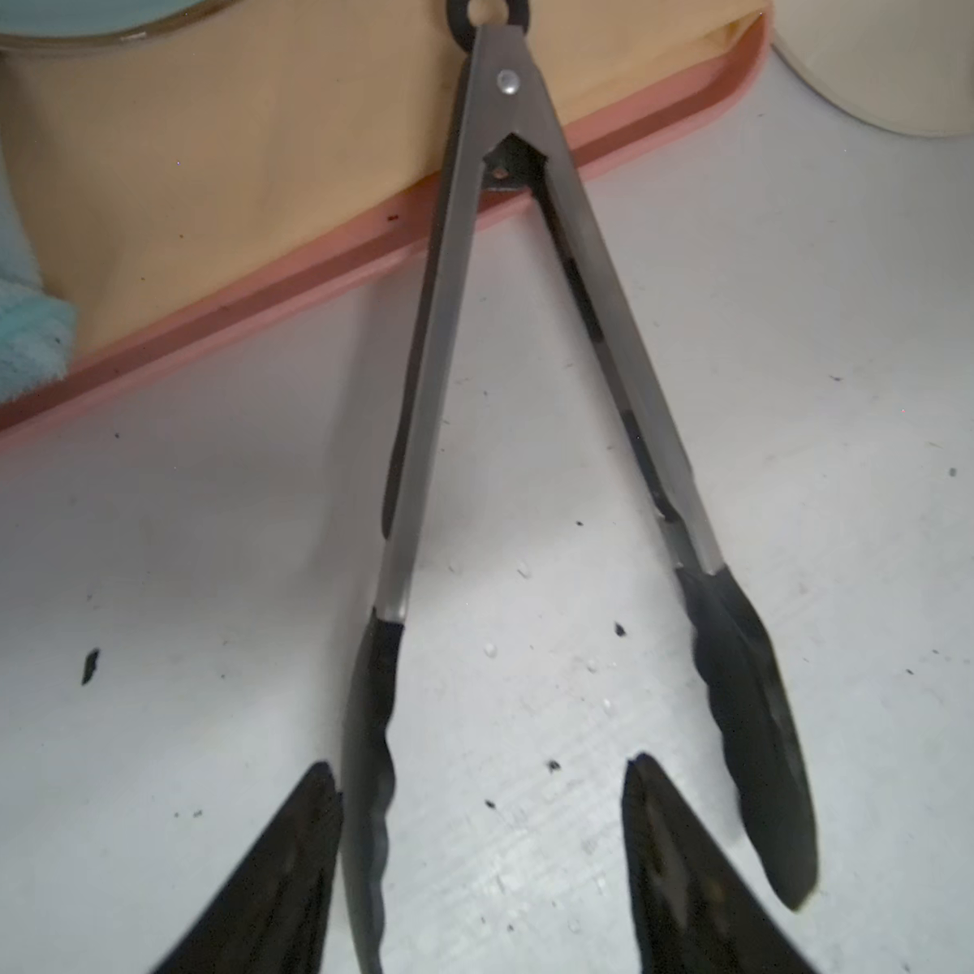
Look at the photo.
In the wrist camera view, aligning the jaws with the pink tray near <371, 245> takes a move of 3 cm left and 7 cm up.
